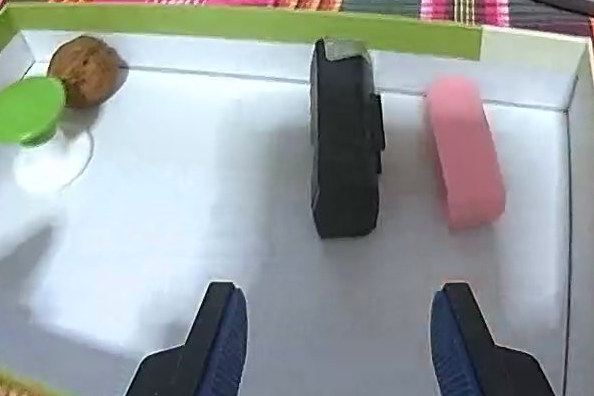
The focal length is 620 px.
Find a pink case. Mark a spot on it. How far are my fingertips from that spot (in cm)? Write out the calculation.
Where the fingertips would meet: at (337, 315), depth ≈ 12.9 cm
Pink case: at (456, 118), depth ≈ 18.8 cm
Forward = object depth − fingertip depth = 18.8 − 12.9 = 5.9 cm
Right of the fingertips ≈ 3.7 cm
Down from the fingertips ≈ -4.5 cm
Straight-line distance = √(forward² + right² + down²) = √(5.9² + 3.7² + (-4.5)²) = 8.3 cm
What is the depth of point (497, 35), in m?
0.199
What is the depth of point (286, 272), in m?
0.185
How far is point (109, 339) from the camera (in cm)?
17.4
